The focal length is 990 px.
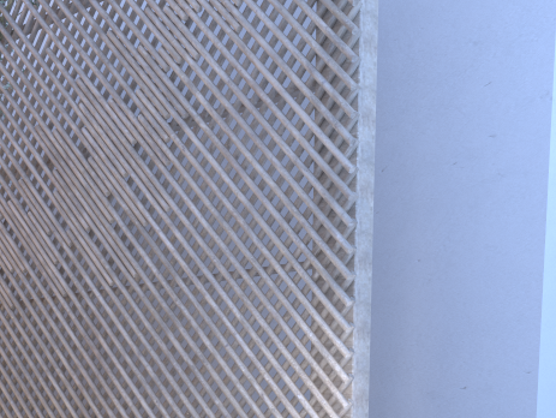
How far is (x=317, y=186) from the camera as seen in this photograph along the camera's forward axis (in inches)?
186

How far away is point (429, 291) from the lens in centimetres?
548

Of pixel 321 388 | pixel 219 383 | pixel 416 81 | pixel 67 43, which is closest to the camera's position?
pixel 321 388

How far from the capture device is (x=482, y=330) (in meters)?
5.18

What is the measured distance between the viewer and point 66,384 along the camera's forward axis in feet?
18.8

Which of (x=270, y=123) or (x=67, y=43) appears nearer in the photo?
(x=270, y=123)

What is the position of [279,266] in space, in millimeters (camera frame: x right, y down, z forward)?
(6, 261, 4813)

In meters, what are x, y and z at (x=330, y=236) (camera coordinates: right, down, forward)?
(0.24, 0.13, 4.74)

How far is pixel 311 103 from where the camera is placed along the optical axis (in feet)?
16.1

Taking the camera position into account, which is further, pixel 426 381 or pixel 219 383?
pixel 426 381

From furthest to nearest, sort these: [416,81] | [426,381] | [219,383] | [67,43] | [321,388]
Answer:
[67,43] → [416,81] → [426,381] → [219,383] → [321,388]

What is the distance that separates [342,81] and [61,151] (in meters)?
1.97

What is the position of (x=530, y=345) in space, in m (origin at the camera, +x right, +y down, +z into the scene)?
(1.23, 0.64, 4.96)

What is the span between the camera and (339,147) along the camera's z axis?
4.79m

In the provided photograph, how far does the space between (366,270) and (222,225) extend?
799mm

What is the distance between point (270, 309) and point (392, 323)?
108cm

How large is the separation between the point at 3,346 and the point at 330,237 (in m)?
2.61

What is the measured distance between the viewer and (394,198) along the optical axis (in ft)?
18.9

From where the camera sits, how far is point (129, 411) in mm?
7380

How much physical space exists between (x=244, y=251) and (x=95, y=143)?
4.29ft

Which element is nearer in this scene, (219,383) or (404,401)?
(219,383)

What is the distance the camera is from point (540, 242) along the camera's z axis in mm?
5035

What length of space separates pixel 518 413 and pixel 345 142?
5.05ft
